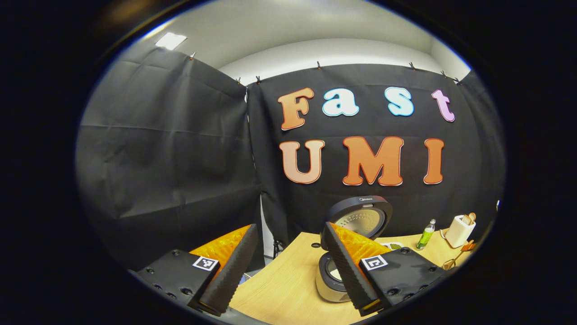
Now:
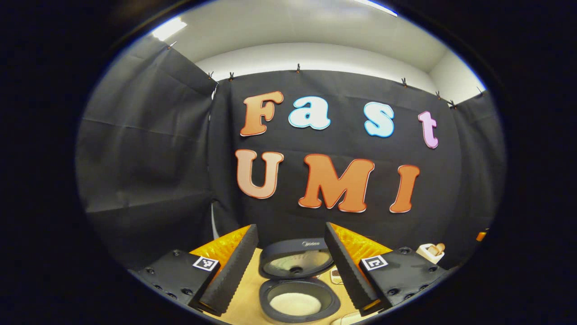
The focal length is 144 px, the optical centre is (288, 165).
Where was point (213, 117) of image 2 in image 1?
[251, 117]
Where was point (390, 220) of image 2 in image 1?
[425, 191]
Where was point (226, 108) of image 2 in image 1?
[261, 108]
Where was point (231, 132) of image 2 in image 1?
[271, 128]
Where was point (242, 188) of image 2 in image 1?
[289, 176]
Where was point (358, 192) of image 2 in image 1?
[394, 166]
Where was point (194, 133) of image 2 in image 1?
[237, 133]
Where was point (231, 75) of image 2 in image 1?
[258, 78]
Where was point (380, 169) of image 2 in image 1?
[409, 144]
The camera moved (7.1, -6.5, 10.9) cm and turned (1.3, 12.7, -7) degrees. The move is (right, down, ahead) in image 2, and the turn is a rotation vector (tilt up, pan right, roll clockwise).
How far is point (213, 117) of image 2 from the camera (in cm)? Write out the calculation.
Same point in image 1: (251, 117)
Lens distortion: too large to triangulate
Depth ≈ 91.4 cm
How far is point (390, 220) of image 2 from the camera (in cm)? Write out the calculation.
Same point in image 1: (425, 191)
Lens distortion: too large to triangulate
Depth ≈ 61.4 cm
